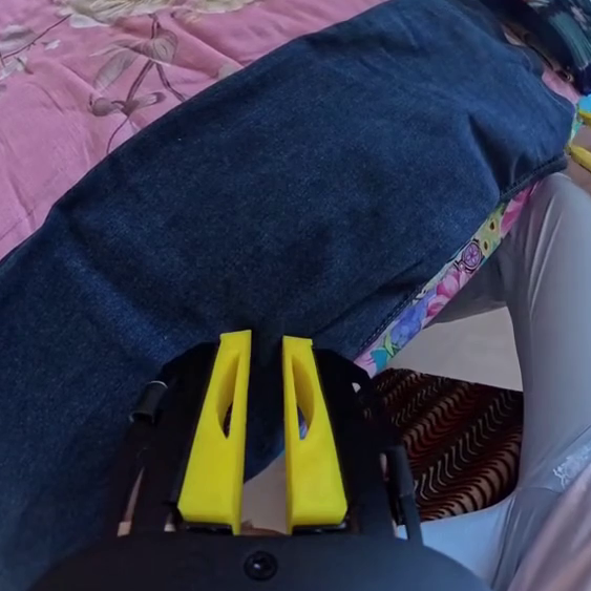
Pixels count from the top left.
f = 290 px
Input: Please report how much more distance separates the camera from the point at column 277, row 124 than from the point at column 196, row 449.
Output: Roughly 10.3 cm.
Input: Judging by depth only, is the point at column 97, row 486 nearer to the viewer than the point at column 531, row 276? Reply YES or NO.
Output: YES.
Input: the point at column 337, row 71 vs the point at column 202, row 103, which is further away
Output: The point at column 337, row 71.
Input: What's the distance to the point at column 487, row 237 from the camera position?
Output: Roughly 28.3 cm.
